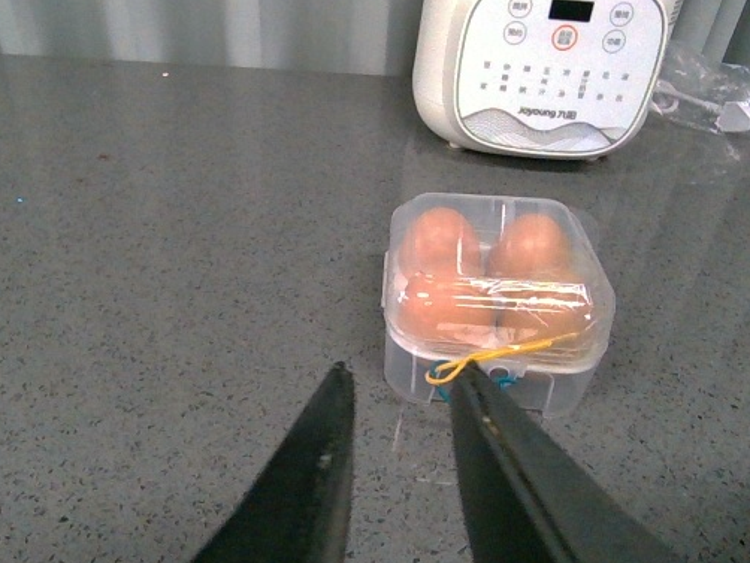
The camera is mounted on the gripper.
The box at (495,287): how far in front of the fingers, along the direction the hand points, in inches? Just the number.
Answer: 6
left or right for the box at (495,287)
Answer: right
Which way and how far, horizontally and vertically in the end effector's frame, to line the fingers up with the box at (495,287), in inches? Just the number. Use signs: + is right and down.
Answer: 2, 3
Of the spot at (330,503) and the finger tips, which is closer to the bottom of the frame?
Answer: the spot at (330,503)
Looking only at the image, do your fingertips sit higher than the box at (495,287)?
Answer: no
